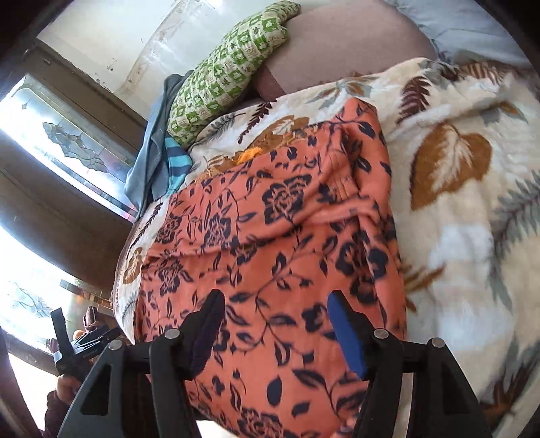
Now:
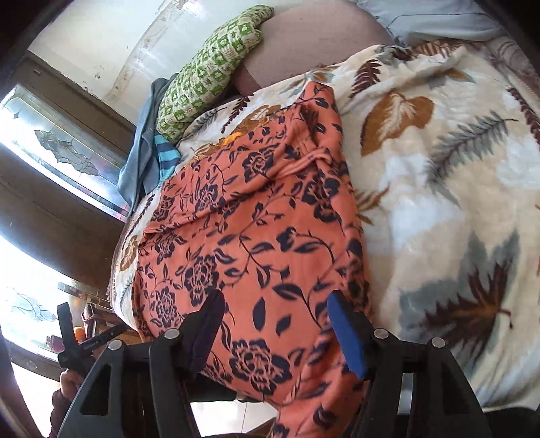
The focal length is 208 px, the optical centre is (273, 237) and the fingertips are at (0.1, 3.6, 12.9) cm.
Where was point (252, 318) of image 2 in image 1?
[266, 392]
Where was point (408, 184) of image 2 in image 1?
[469, 277]
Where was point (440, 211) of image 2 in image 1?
[496, 323]
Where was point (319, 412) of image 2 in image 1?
out of view
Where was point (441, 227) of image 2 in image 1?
[491, 343]
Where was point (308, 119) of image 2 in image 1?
[349, 149]
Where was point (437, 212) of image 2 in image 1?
[493, 325]
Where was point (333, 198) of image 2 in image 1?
[379, 281]
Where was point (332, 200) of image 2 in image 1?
[378, 283]
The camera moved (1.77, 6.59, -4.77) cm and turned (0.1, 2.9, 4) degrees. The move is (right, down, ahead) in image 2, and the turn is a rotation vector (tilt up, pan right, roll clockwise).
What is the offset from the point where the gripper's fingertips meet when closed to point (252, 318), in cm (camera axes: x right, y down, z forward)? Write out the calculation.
Same point in image 1: (266, 392)
Lens distortion: too large to triangulate
Depth ≈ 20.5 cm
Right of the camera ≈ -2.2 cm
Down from the camera ≈ 8.5 cm
Offset = (right, down, depth) - fingertips = (-2.2, 8.5, 20.5) - (0.1, 3.6, 12.9) = (-2.3, 4.9, 7.6) cm
Is that point where the fingertips would close? no
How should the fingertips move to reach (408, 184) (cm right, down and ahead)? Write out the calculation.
Same point in image 1: (469, 277)
Lens distortion: too large to triangulate
Depth ≈ 15.1 cm
Right of the camera ≈ 12.0 cm
Down from the camera ≈ -4.7 cm
Offset = (right, down, depth) - fingertips = (12.0, -4.7, 15.1) - (0.1, 3.6, 12.9) = (11.9, -8.3, 2.2) cm
Is that point where the fingertips would close? no
